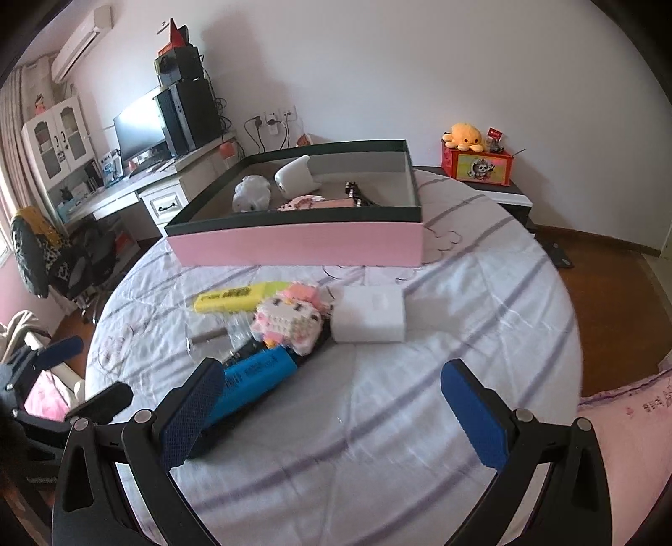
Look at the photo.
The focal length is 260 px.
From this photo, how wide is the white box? 5.0 cm
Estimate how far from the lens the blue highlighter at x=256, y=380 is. 14.3 cm
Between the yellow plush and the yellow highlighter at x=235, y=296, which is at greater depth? the yellow plush
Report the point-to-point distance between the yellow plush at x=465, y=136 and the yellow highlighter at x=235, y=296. 113.1 cm
